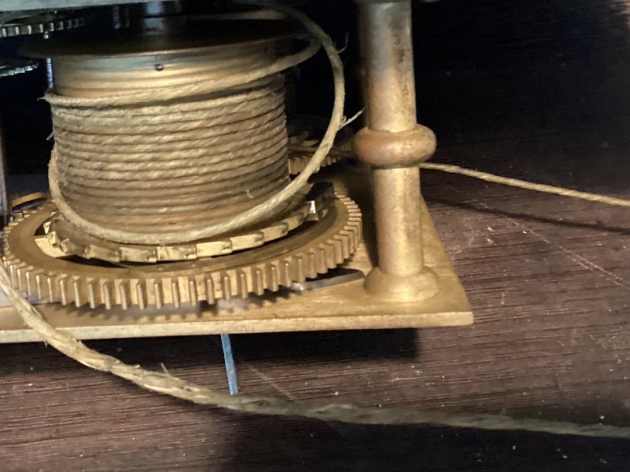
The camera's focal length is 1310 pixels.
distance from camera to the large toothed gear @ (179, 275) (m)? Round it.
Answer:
0.25 m
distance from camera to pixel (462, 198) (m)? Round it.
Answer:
0.36 m
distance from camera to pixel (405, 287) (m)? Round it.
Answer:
0.26 m
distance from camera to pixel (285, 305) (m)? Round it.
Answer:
0.26 m
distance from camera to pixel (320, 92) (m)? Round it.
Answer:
0.39 m
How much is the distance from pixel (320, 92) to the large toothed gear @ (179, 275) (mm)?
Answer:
146 mm
